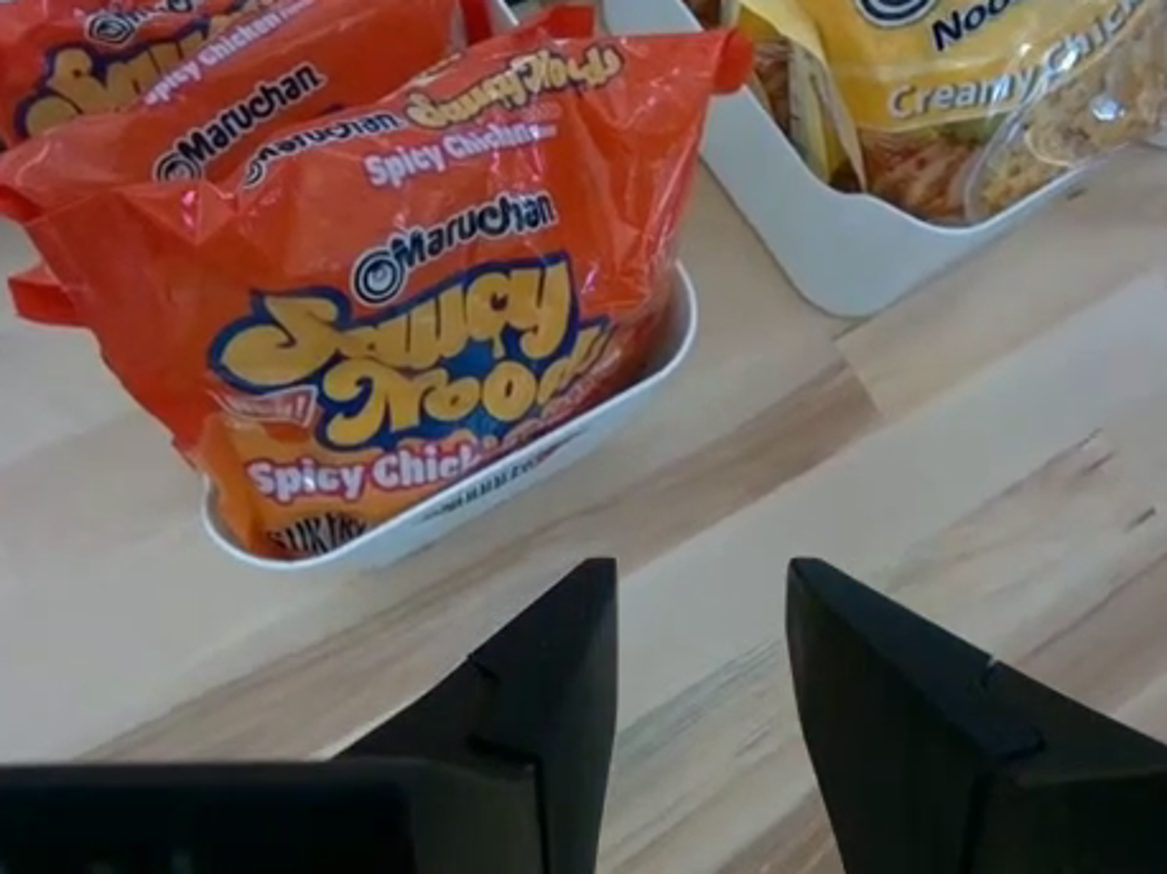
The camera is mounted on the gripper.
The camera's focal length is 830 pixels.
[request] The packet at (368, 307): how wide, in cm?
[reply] 8.1 cm
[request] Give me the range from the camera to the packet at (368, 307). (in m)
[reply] 0.160 m
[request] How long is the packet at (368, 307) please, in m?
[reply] 0.126 m
